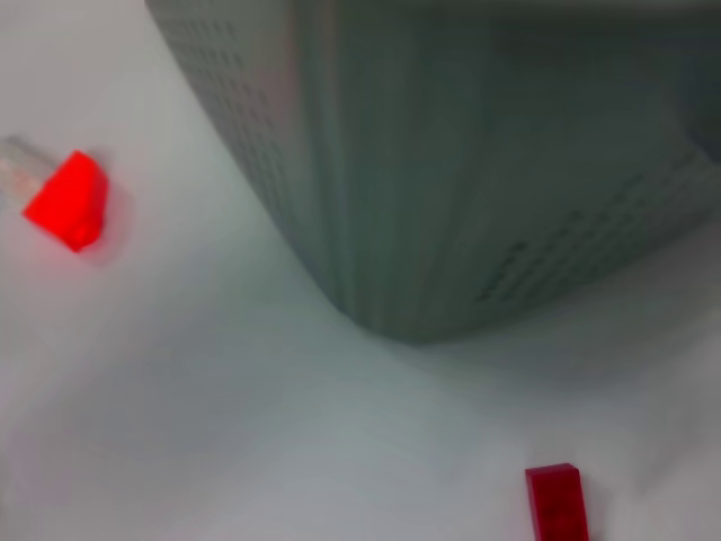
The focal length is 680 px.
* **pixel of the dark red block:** [554, 500]
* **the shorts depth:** no shorts in view
